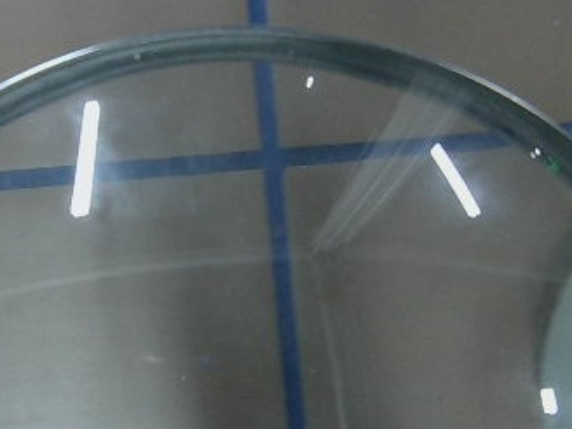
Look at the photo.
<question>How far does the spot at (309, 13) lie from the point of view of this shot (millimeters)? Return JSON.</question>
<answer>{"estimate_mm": 436}</answer>
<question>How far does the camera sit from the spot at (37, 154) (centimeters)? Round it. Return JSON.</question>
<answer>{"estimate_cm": 41}</answer>
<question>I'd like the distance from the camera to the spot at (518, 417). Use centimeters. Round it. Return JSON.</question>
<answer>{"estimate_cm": 45}</answer>
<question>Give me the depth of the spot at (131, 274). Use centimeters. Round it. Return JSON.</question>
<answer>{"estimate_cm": 43}</answer>
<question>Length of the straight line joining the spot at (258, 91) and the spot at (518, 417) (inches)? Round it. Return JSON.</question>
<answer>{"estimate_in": 9}</answer>
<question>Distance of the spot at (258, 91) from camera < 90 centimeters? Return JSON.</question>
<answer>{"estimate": true}</answer>
